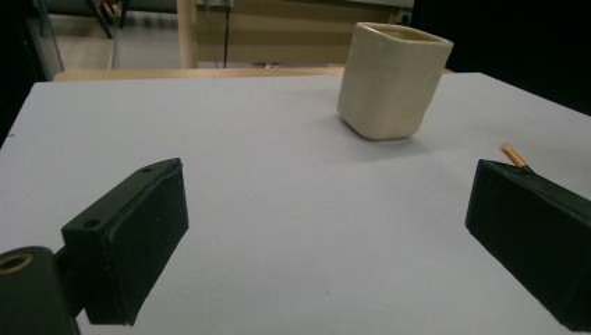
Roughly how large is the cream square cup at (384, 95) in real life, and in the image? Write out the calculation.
Actual size ≈ 14.0 cm
Edges: (370, 139), (407, 26)
Size in the image = sqrt((407 - 370)^2 + (139 - 26)^2) = 119 px
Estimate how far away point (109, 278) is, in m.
0.061
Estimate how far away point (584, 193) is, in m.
0.316
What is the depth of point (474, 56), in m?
1.130
